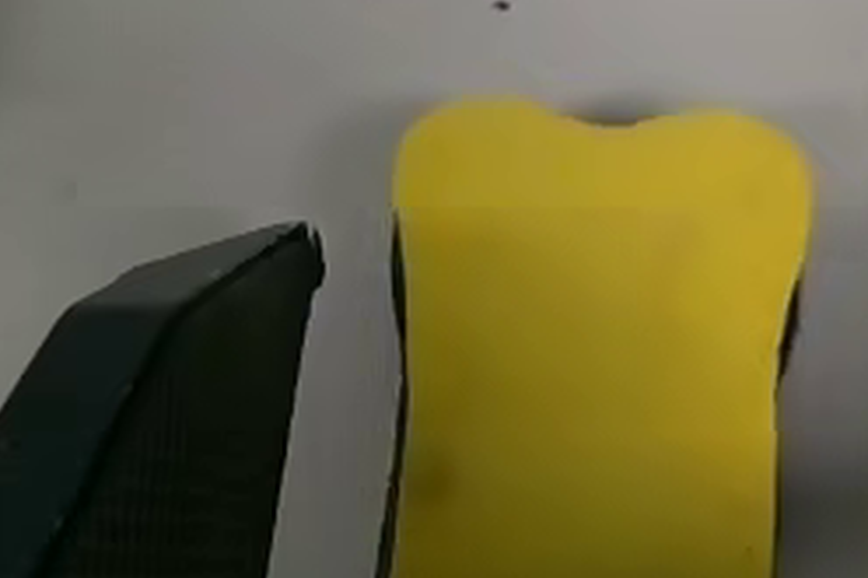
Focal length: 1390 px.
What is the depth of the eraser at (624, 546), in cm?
10.2
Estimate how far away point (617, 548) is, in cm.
10.0
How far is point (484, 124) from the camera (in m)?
0.113
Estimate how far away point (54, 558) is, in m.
0.062
